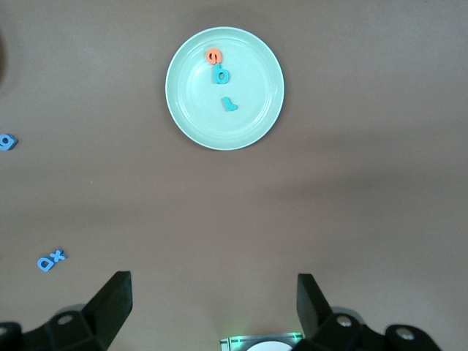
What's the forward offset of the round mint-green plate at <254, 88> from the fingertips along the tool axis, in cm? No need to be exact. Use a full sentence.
The fingertips would draw level with the round mint-green plate at <254, 88> after a forward move of 35 cm.

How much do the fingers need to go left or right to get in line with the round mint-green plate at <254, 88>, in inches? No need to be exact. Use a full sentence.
Seen from the wrist camera, the round mint-green plate at <254, 88> is offset from the fingertips by 2 in to the right.

